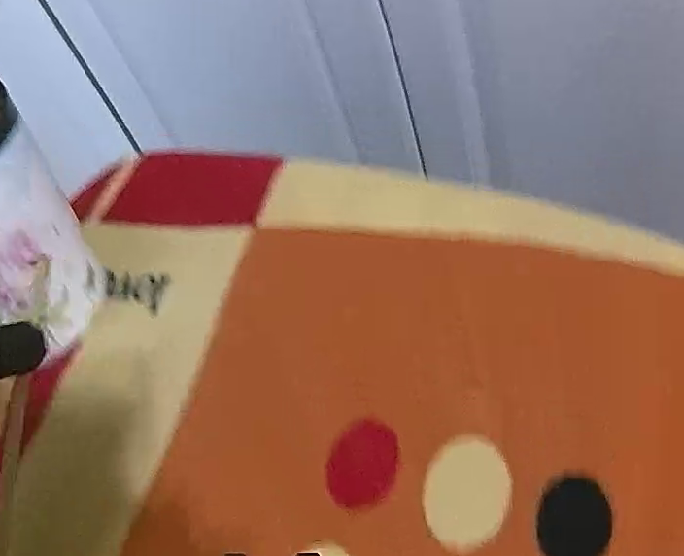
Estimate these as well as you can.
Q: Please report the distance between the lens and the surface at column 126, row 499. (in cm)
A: 22.6 cm.
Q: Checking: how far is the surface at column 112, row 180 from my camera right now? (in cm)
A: 41.5 cm.
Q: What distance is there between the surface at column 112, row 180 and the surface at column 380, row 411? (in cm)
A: 29.0 cm.
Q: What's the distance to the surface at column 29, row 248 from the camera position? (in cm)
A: 26.1 cm.
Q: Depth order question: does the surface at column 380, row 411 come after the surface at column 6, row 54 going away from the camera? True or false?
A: False.
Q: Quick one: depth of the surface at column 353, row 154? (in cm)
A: 72.7 cm.
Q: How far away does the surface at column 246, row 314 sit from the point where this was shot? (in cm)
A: 28.2 cm.
